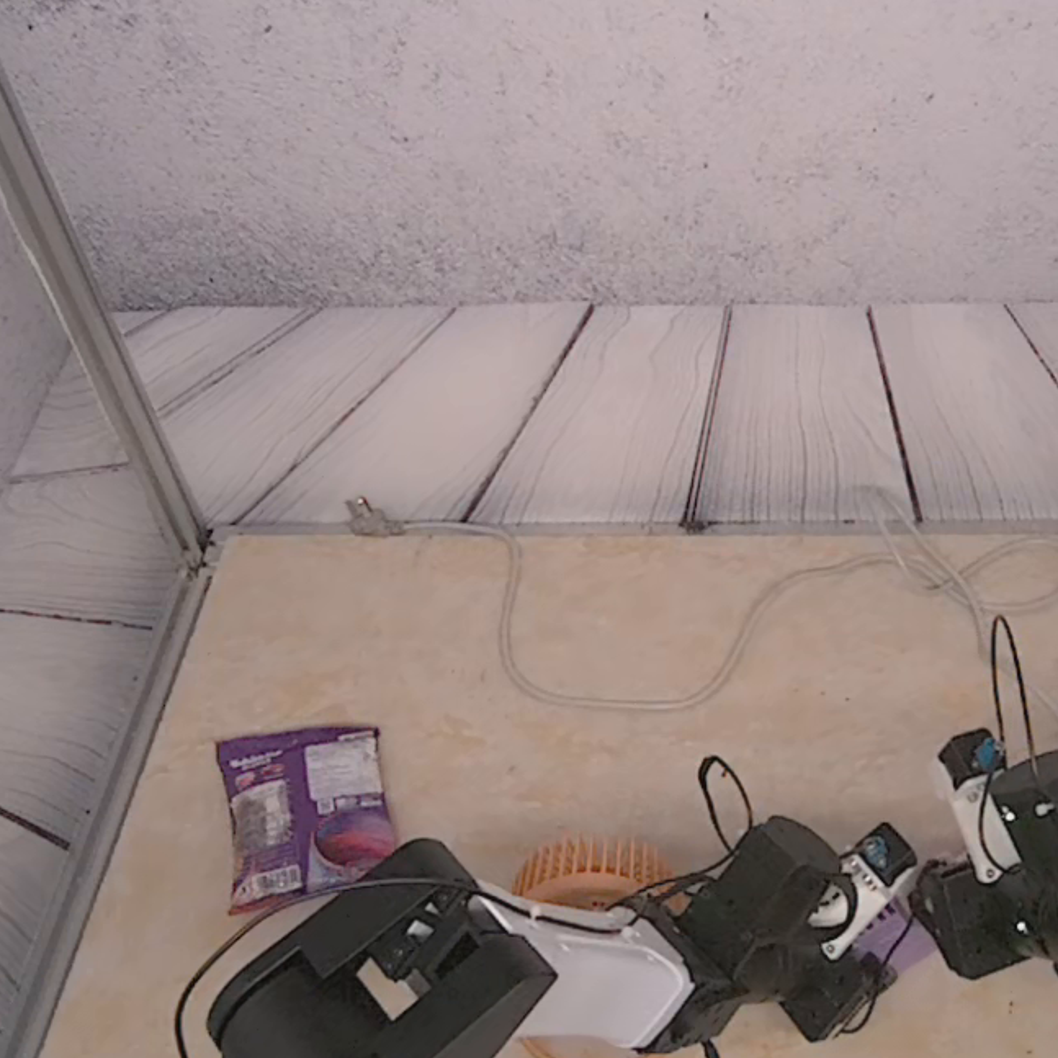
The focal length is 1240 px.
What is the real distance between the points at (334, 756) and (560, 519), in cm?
35.5
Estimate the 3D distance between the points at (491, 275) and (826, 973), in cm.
63.8
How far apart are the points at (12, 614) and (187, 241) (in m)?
0.336
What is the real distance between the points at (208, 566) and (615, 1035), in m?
0.784
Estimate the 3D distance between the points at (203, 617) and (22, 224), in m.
0.375
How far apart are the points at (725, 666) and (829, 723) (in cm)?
10.8
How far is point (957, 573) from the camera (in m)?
1.187
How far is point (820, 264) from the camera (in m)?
1.046
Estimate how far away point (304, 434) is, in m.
1.187
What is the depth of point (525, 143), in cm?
96.9
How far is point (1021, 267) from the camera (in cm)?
104.9
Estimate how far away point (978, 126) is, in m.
0.957
